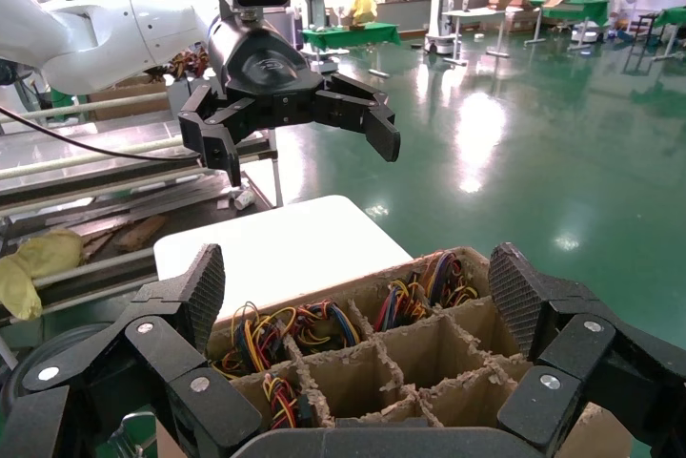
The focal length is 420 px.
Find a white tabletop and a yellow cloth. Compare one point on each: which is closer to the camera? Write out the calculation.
White tabletop: at (283, 248), depth ≈ 109.0 cm
Yellow cloth: at (30, 262), depth ≈ 150.9 cm
Comparison: 109.0 < 150.9
Closer to the camera: white tabletop
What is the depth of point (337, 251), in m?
1.069
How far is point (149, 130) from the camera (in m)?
1.705
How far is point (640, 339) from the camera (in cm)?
9.5
